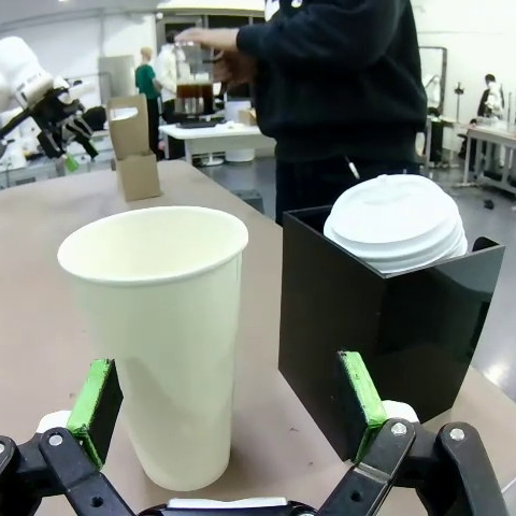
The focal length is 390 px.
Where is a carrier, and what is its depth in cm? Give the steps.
Location: (130, 144)
Endpoints: (114, 150), (148, 145)
Size in pixels = √((148 − 114)² + (150 − 145)²) = 34 px
True size ≈ 8.0 cm
Depth = focal length × true size / size in pixels = 390 × 8.0 / 34 = 91.8 cm
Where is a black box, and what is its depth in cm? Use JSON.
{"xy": [383, 321], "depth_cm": 18.3}
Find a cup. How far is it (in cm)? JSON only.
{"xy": [159, 333], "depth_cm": 15.5}
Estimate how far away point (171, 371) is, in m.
0.17
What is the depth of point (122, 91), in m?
5.84
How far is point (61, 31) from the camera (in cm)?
519.2
